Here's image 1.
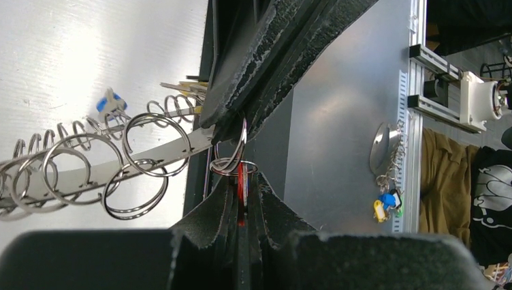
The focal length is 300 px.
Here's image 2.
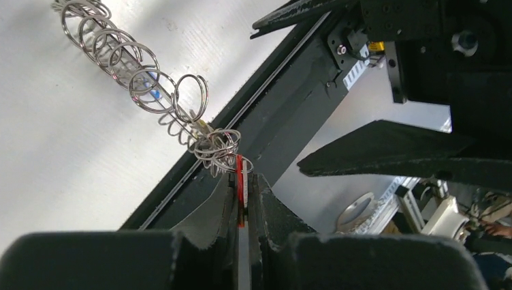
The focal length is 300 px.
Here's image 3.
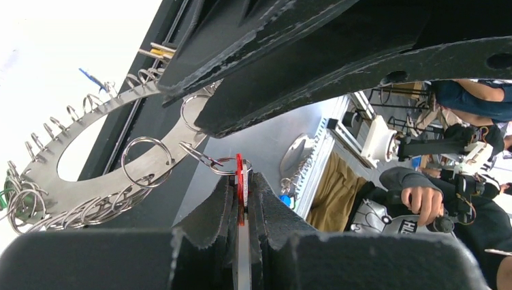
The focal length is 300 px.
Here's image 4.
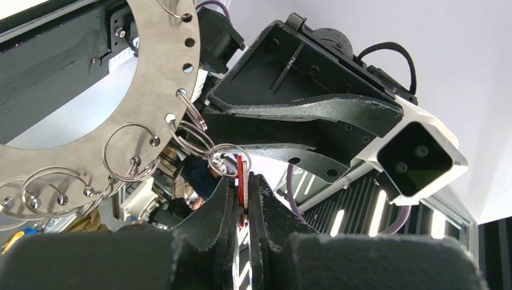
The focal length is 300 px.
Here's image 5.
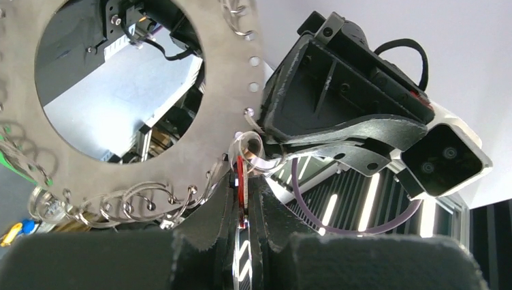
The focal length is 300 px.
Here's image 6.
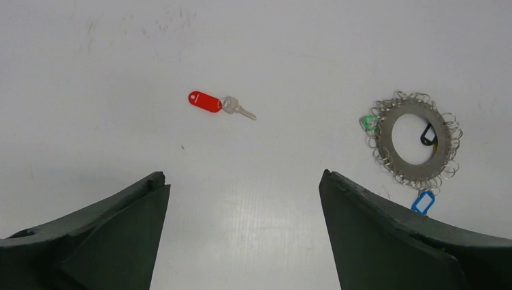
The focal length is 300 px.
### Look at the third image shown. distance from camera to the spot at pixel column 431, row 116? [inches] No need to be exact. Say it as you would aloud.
one hundred thirty-two inches

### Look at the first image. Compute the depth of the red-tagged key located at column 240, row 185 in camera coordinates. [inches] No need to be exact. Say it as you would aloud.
five inches

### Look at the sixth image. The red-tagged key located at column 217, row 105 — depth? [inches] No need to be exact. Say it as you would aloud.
seventeen inches

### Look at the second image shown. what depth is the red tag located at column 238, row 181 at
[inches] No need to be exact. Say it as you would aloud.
five inches

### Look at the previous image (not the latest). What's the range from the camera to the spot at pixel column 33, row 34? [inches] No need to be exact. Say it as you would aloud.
seven inches

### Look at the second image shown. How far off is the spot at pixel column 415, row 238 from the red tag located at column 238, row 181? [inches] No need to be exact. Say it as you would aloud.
four inches

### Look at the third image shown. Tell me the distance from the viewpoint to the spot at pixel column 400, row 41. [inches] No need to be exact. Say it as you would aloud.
four inches

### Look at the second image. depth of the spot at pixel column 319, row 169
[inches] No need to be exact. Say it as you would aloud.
eight inches

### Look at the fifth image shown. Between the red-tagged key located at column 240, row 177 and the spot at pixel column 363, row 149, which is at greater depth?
the spot at pixel column 363, row 149

